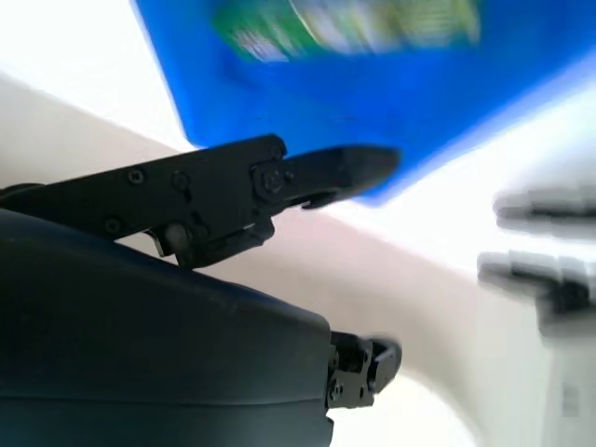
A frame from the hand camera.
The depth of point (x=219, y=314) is 6.7 centimeters.
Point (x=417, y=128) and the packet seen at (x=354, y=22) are 10.1 centimeters apart.
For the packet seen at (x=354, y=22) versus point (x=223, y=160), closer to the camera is point (x=223, y=160).
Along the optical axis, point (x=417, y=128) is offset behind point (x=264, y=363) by 18.5 centimeters.
